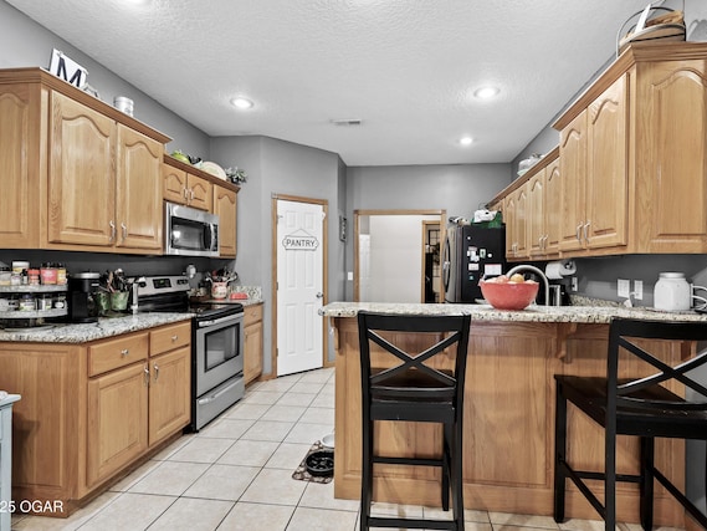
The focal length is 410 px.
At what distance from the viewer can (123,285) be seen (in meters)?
2.97

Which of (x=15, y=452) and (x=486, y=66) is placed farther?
(x=486, y=66)

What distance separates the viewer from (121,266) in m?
3.23

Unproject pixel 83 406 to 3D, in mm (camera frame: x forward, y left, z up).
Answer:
(2064, 1333, -696)

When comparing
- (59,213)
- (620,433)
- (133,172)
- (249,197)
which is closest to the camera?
(620,433)

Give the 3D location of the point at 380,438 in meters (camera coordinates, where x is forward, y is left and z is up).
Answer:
(2.12, -0.15, -0.90)

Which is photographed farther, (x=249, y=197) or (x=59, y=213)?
(x=249, y=197)

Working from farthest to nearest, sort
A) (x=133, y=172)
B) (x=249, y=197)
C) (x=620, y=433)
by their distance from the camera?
(x=249, y=197), (x=133, y=172), (x=620, y=433)

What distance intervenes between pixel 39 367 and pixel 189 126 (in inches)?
112

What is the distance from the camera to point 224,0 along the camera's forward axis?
7.47ft

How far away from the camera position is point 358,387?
2.12m

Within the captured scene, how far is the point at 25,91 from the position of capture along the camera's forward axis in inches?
84.1

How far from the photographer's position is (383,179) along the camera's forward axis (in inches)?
224

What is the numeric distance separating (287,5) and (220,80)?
1.13 meters

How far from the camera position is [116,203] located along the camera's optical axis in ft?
8.76

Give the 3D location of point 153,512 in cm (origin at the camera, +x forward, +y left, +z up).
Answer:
(209, 101, -125)

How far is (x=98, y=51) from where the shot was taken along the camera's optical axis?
9.25 ft

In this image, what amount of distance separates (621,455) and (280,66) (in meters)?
3.19

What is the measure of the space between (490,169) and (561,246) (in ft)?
9.93

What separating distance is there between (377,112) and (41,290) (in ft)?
9.51

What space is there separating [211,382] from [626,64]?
3336 mm

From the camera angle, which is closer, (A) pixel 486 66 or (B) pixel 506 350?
(B) pixel 506 350

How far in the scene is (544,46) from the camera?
2.62 m
